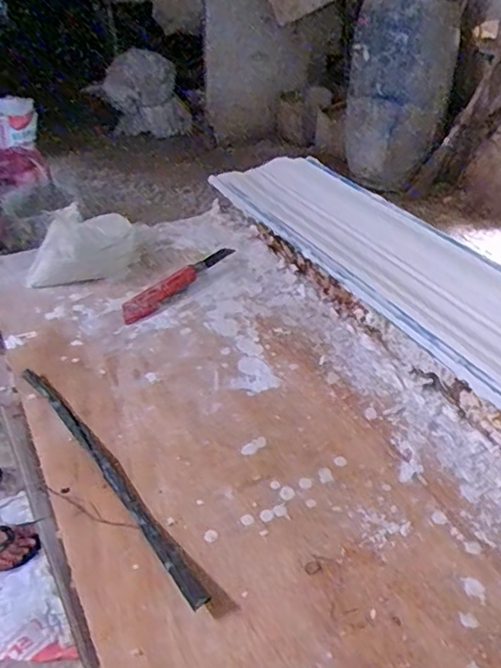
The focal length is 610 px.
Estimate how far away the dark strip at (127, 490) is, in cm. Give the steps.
Endpoints: (36, 373), (205, 604)
Physical size ≈ 26.4 cm
Size in the image = √((205 − 36)² + (604 − 373)²) = 286 px
Depth = focal length × physical size ÷ size in the image = 610 × 26.4 ÷ 286 = 56.3 cm
